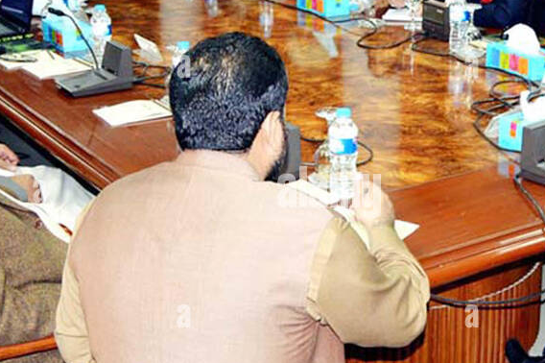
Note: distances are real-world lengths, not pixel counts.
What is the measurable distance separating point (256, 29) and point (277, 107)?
222cm

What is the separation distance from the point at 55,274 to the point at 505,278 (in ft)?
3.62

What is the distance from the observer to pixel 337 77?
118 inches

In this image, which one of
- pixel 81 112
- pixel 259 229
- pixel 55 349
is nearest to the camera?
pixel 259 229

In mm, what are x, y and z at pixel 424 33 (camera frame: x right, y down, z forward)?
(494, -480, 3469)

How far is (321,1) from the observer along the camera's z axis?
149 inches

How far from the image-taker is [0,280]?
1.74 m

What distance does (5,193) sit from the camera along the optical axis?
6.54 feet

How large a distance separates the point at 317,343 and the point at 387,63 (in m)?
1.81

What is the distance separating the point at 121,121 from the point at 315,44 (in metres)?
0.98

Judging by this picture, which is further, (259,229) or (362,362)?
(362,362)

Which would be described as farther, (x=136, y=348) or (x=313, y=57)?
(x=313, y=57)

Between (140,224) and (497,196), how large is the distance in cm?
97

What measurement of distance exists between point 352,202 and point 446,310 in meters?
0.71

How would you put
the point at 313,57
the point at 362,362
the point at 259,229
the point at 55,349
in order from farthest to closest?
1. the point at 313,57
2. the point at 362,362
3. the point at 55,349
4. the point at 259,229

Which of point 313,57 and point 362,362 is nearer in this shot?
point 362,362

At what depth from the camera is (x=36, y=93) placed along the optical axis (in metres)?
2.96

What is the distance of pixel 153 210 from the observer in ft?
4.33

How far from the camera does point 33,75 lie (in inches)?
124

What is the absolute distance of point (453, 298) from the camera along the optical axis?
7.87ft

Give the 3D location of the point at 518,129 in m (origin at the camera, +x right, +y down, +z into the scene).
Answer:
(0.54, -0.11, 2.32)

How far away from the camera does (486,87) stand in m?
2.86

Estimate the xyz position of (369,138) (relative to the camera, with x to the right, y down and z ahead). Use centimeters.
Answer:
(23, -10, 246)
